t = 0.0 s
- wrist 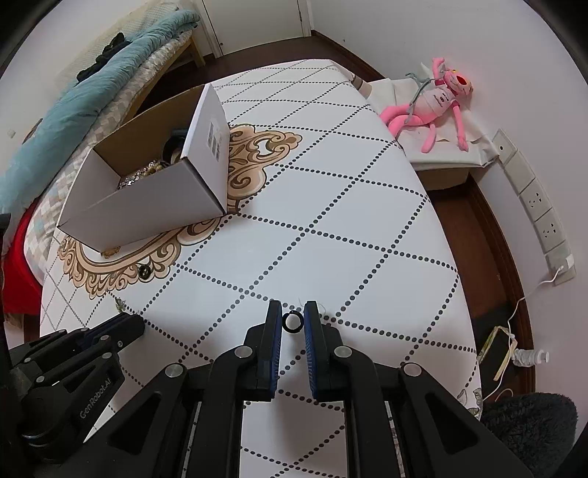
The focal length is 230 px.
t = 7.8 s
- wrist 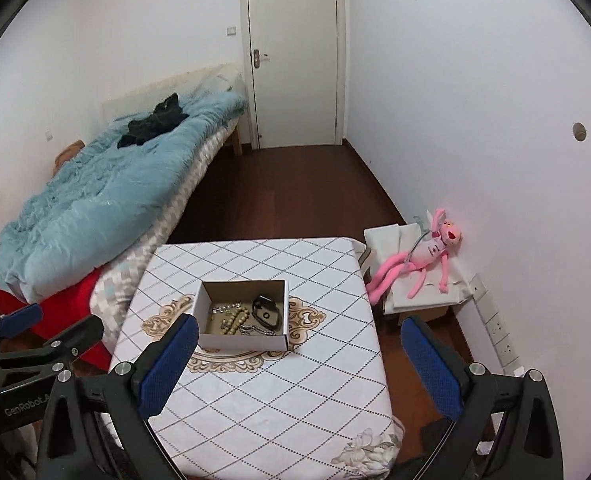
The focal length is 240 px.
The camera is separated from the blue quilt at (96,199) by 22.6 inches.
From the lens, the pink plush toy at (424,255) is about 33.5 inches away.
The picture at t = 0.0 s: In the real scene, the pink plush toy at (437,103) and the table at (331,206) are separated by 25.0 inches, point to point.
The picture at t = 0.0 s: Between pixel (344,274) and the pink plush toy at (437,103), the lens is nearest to pixel (344,274).
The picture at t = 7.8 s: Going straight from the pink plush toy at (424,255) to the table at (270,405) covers 30.5 inches.
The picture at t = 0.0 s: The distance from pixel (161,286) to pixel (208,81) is 67.7 inches.
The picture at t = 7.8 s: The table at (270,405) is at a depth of 13.6 inches.
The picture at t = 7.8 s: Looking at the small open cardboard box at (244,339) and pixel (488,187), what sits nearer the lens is the small open cardboard box at (244,339).
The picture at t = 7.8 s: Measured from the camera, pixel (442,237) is 31.4 inches away.
